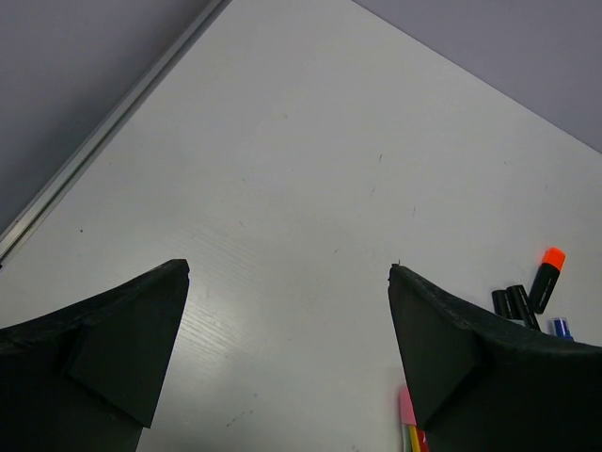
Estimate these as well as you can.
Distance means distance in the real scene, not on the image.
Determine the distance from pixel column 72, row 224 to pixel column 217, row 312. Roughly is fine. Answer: Roughly 17 centimeters
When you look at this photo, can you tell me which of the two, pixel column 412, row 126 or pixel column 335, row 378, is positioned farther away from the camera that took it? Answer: Pixel column 412, row 126
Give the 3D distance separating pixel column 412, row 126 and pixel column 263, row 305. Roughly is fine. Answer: Roughly 35 centimeters
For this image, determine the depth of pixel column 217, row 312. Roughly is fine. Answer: Roughly 38 centimeters
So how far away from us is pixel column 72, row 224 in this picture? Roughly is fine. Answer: Roughly 37 centimeters
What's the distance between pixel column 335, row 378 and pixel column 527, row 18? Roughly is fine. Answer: Roughly 57 centimeters
